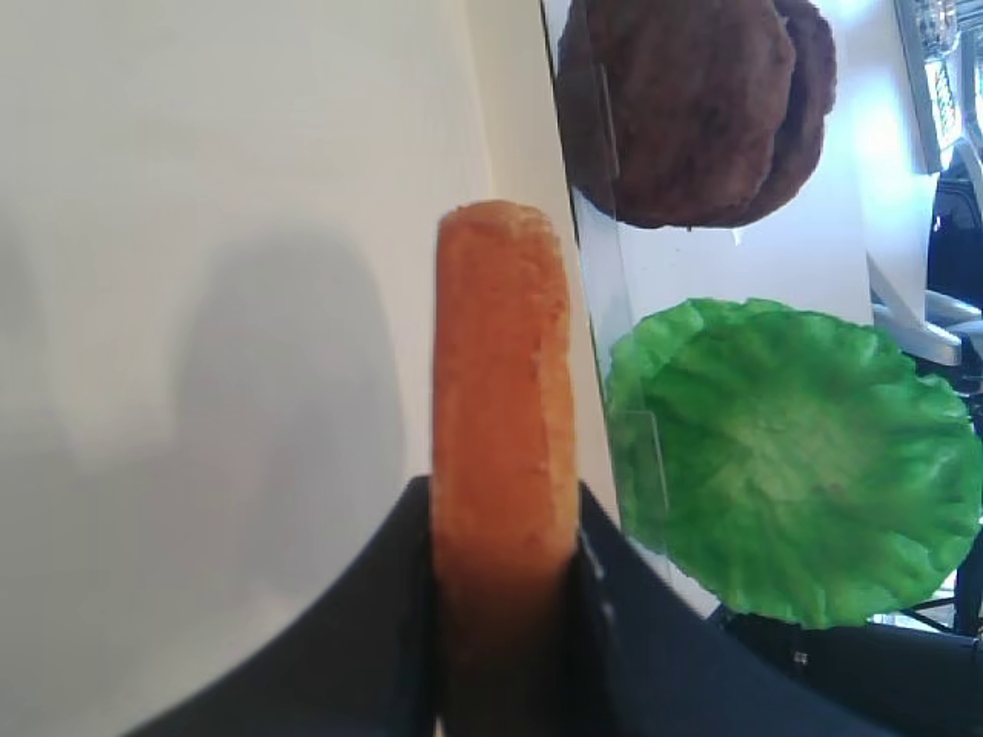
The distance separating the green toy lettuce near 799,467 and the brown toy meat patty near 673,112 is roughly 134 mm.
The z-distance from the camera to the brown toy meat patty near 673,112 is 249 mm.
